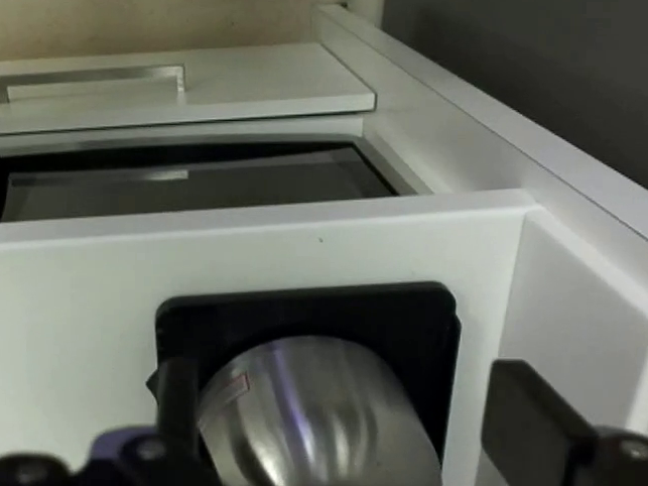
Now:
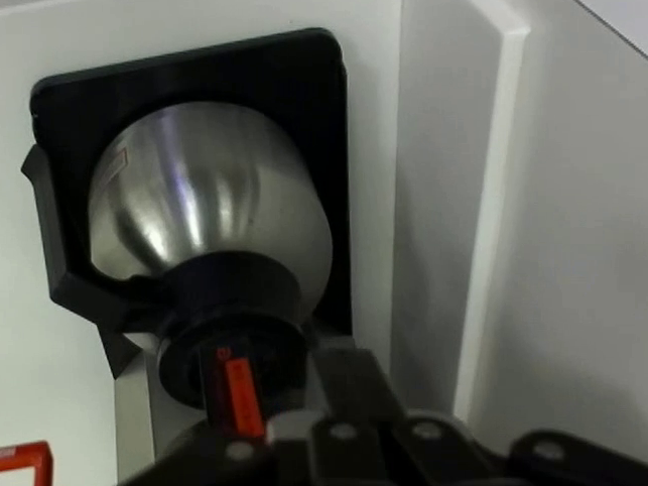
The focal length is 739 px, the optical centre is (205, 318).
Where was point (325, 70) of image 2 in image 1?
[439, 320]
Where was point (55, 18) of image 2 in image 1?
[193, 247]
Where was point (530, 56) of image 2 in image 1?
out of view
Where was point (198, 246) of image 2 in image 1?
[317, 484]
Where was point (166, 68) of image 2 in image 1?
[289, 301]
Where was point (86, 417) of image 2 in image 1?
out of view
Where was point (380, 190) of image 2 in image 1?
[471, 435]
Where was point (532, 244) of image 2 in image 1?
out of view
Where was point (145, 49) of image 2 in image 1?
[270, 282]
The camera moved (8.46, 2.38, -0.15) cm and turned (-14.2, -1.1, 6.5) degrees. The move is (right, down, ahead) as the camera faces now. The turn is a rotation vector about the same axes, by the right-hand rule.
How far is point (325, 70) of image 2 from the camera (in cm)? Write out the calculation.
Same point in image 1: (439, 320)
Lens distortion: small
With the camera's turn undone = (439, 320) rotated by (14.2, 1.1, -6.5) degrees = (451, 104)
Shift in x = 451 - 325 = 126 px
Pixels from centre = 451 - 205 = 246 px
Depth = (focal length × move right - pixels from centre × move ahead) / shift = (739 × 8.46 - 246 × (-0.15)) / 126 = (6251.94 - (-36.9)) / 126 = 6288.84 / 126 = 49.9 cm
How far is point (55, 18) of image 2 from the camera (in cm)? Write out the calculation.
Same point in image 1: (193, 247)
Lens distortion: small
With the camera's turn undone = (193, 247) rotated by (14.2, 1.1, -6.5) degrees = (188, 55)
Shift in x = 188 - 55 = 133 px
Pixels from centre = 188 - 205 = -17 px
Depth = (focal length × move right - pixels from centre × move ahead) / shift = (739 × 8.46 - (-17) × (-0.15)) / 133 = (6251.94 - 2.55) / 133 = 6249.39 / 133 = 47.0 cm
